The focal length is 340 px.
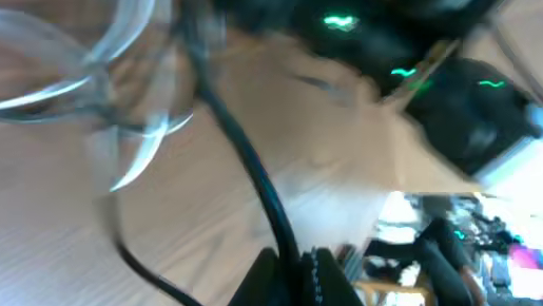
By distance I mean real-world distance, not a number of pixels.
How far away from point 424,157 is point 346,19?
763mm

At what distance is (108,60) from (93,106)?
0.042 metres

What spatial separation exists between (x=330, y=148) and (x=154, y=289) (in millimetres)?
387

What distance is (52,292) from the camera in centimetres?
26.2

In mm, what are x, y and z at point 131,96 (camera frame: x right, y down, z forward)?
(-124, -50, 314)

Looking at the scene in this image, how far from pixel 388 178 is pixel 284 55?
511 mm

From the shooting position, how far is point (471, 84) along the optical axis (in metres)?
0.209

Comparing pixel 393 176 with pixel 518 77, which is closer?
pixel 518 77

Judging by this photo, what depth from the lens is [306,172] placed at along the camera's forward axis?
1.799 feet

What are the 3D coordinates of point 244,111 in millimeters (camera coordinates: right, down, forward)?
(-33, -52, 433)

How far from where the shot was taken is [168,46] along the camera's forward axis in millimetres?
347

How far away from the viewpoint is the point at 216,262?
1.282ft

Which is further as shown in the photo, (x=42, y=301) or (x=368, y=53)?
(x=42, y=301)

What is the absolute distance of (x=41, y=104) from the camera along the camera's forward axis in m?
0.258

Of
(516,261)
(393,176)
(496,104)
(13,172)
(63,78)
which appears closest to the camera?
(496,104)

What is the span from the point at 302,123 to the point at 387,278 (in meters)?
2.043

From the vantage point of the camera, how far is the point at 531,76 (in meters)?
0.659

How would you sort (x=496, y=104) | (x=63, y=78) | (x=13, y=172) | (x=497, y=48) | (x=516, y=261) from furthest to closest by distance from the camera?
(x=516, y=261) → (x=497, y=48) → (x=63, y=78) → (x=13, y=172) → (x=496, y=104)

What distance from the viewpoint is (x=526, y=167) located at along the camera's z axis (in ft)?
0.658

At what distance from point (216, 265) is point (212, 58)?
23.3 cm

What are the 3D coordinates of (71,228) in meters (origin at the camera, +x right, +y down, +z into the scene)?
(-0.152, 0.057, 0.273)

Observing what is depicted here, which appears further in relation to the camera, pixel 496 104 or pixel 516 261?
pixel 516 261

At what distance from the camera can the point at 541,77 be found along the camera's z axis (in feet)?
2.137
